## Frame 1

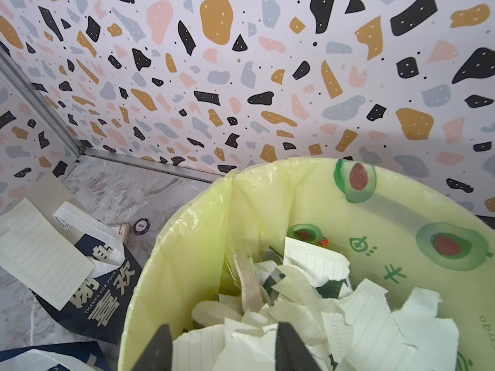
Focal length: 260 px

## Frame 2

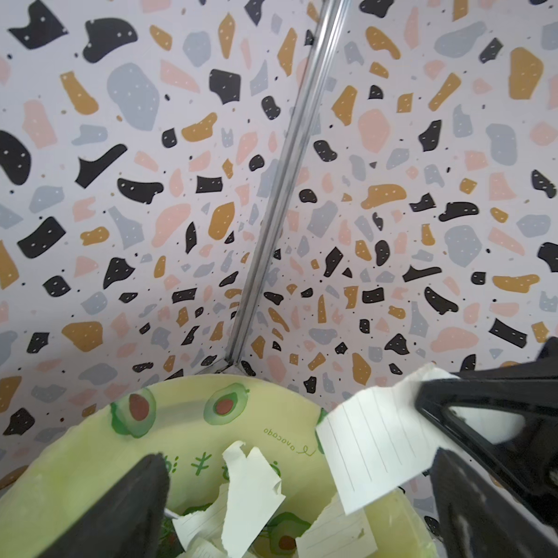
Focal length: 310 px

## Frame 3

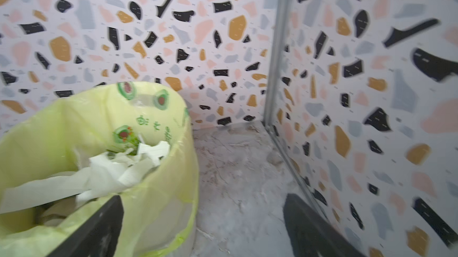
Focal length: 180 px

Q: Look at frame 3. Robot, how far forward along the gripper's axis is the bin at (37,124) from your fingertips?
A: Approximately 0.174 m.
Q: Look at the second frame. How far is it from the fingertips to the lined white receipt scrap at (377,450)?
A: 0.068 m from the fingertips.
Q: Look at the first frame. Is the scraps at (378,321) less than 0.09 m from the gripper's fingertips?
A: nope
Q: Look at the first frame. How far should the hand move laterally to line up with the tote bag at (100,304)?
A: Looks like 0.199 m to the left.
